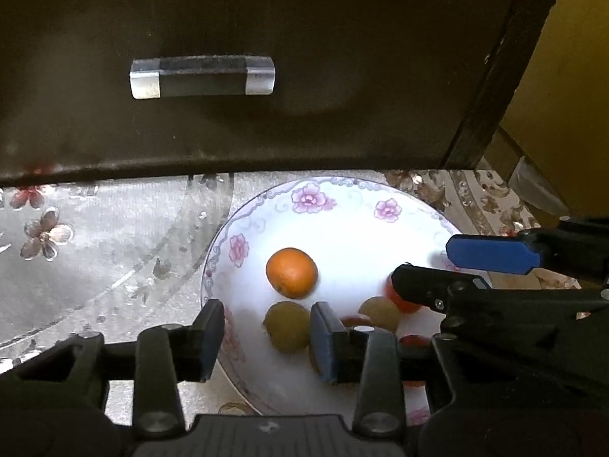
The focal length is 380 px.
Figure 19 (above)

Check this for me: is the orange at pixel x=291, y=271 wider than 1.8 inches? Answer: nope
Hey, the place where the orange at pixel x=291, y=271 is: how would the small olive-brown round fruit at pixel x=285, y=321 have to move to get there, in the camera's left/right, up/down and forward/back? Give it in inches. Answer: 0.1 to the right / 1.0 up / 0.6 forward
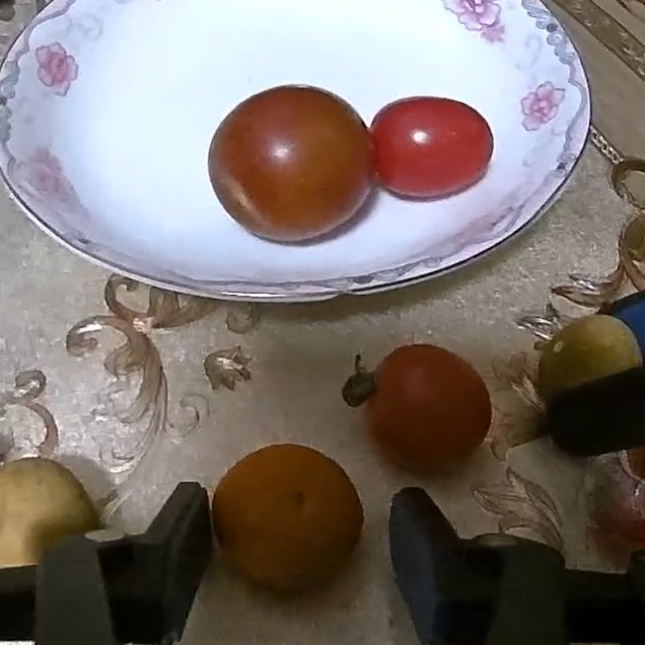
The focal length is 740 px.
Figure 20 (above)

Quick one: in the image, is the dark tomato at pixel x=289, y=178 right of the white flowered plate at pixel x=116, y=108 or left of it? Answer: right
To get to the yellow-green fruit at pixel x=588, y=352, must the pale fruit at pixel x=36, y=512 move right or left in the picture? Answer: right
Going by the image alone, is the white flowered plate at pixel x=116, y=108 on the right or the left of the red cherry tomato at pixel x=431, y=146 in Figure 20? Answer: left
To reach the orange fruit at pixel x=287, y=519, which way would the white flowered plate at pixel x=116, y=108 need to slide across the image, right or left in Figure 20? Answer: right
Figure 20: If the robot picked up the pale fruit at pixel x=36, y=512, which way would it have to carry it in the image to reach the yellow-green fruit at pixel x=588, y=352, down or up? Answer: up
